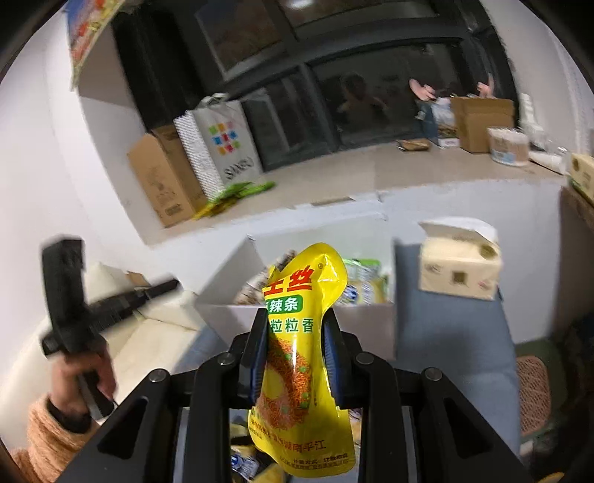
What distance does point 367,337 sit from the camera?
0.800ft

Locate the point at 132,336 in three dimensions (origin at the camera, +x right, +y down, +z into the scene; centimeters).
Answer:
(-90.8, 45.2, 100.4)

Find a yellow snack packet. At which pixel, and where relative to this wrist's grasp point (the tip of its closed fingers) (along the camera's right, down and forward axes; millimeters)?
(301,372), offset (3, 16, -35)

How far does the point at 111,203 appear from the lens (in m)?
0.754

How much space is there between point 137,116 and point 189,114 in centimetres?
39.9

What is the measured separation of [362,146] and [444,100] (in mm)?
440

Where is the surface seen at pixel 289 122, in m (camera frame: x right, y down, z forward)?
(-0.014, -0.600, 0.897)

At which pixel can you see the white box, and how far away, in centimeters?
(356, 321), 23.1 centimeters

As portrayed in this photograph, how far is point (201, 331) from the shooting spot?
1.493 feet

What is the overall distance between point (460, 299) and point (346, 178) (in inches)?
15.64

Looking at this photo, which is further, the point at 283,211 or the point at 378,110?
the point at 378,110

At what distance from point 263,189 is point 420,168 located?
478 mm

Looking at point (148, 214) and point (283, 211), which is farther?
point (148, 214)

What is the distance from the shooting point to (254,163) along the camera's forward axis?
100.8 cm

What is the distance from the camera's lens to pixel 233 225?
1.929ft

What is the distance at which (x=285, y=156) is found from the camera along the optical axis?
1012 mm

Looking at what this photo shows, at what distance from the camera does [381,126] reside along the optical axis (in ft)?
2.532

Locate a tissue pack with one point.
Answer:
(460, 268)

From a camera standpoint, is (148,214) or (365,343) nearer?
(365,343)

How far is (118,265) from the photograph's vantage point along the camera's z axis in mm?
1136

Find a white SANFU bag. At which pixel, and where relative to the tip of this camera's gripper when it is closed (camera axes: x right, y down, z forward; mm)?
(223,145), offset (-290, -499, 708)
